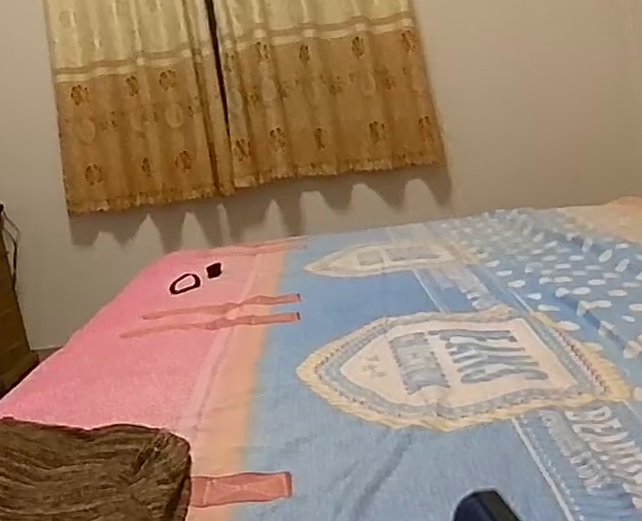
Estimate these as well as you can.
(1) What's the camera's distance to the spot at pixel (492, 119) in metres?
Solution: 2.40 m.
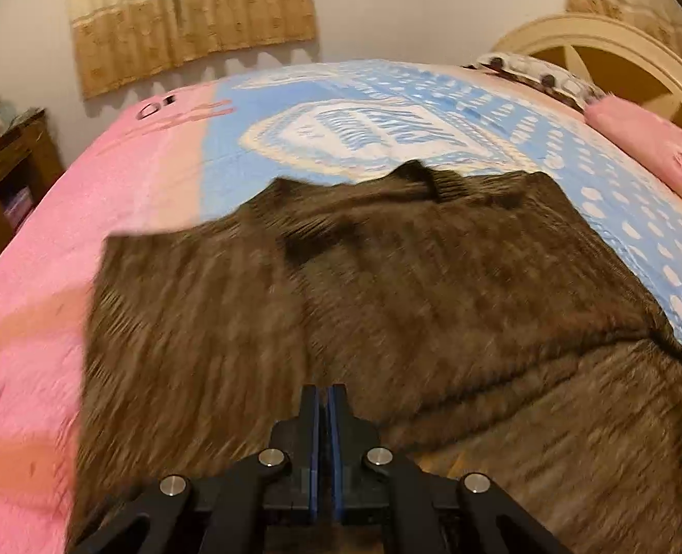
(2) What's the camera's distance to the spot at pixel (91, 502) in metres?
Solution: 0.07 m.
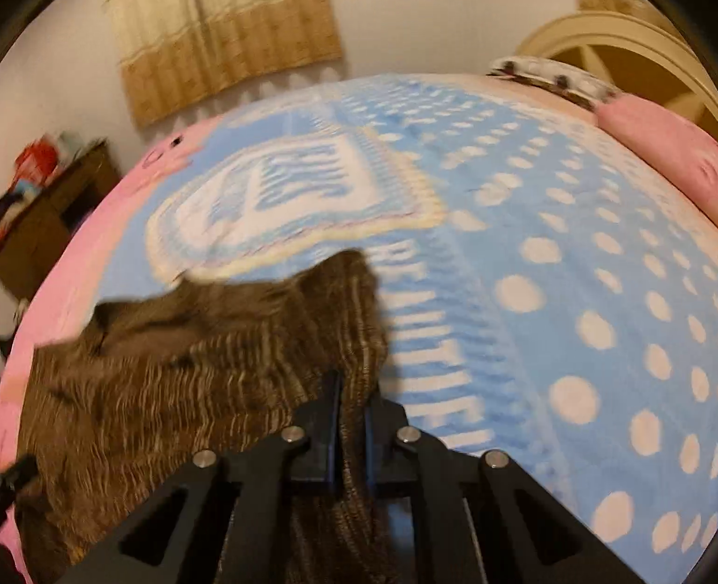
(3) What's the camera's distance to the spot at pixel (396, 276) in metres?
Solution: 0.18 m.
